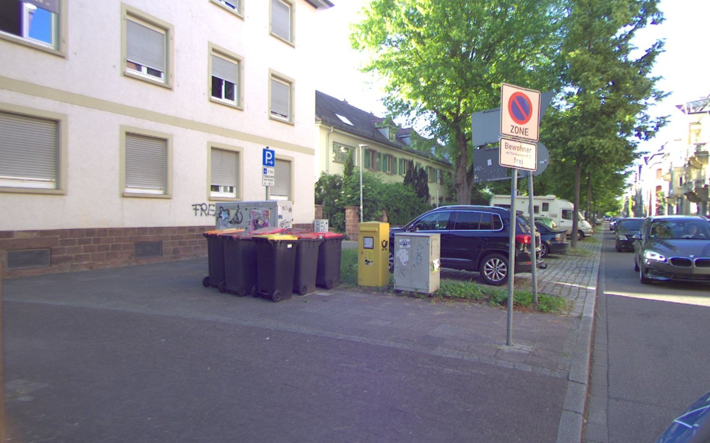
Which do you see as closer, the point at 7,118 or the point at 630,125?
the point at 7,118

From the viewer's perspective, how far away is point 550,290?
8.23 metres

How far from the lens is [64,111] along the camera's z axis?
9.43 m

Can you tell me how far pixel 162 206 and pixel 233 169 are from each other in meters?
3.03

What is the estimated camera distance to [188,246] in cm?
1226

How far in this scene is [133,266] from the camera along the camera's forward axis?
33.6 feet

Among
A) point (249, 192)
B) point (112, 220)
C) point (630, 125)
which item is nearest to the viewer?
point (112, 220)

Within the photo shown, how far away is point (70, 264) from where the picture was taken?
958cm

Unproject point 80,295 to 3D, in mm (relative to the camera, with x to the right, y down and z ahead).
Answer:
(-4467, 1161, 6757)

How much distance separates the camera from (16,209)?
873 centimetres

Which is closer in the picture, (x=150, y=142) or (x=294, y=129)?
(x=150, y=142)

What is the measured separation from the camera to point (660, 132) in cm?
1609

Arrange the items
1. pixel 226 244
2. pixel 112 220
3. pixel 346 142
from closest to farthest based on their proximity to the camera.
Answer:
pixel 226 244, pixel 112 220, pixel 346 142

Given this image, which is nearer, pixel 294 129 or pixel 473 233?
pixel 473 233

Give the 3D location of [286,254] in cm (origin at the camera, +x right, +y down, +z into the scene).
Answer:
(-115, 54, 696)

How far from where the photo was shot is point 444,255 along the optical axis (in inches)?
370

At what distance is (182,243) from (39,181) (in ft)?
12.4

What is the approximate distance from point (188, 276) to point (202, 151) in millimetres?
5095

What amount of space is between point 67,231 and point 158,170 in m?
2.90

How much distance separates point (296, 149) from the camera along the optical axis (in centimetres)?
1652

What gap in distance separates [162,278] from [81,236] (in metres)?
2.78

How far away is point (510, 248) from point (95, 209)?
32.0 feet

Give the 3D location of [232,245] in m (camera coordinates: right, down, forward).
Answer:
(-2.13, 0.40, 7.24)
